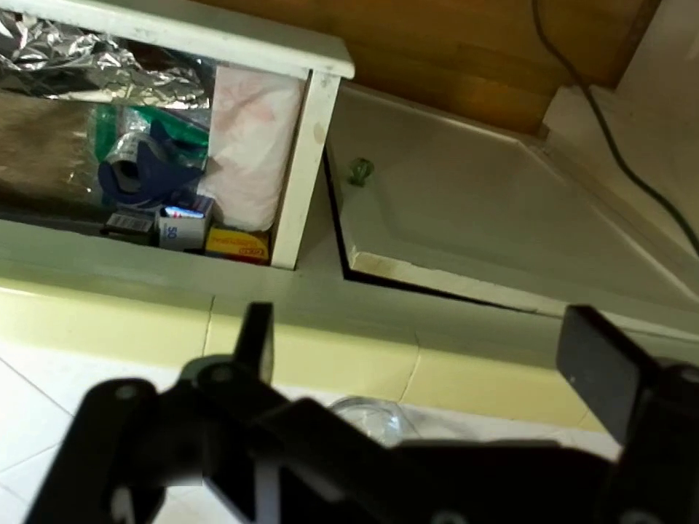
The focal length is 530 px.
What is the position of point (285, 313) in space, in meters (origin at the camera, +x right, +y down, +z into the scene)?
(-0.048, 0.038, 0.389)

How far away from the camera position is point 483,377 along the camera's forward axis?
0.409 metres

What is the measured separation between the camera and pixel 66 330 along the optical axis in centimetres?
35.2

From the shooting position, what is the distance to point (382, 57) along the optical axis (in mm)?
1138

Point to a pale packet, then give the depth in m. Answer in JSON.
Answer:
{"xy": [251, 146], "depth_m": 0.461}

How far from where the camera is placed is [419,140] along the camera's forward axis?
903 mm

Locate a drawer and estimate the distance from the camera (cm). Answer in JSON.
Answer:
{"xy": [301, 183], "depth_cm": 43.2}

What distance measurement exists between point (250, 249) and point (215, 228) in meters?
0.049

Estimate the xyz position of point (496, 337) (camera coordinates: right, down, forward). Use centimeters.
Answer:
(11.9, 6.2, 44.7)

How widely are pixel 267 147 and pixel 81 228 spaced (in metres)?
0.197

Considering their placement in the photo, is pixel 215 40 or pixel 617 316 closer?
pixel 215 40

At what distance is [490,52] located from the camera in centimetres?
116.3

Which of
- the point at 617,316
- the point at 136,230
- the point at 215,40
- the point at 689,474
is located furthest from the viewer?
the point at 617,316

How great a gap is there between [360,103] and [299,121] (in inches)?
24.96

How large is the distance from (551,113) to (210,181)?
947 millimetres

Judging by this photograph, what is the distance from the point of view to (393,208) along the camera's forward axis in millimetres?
592

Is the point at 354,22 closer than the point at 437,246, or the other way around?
the point at 437,246

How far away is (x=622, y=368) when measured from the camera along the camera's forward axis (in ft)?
0.437

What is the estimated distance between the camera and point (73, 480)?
0.268 feet
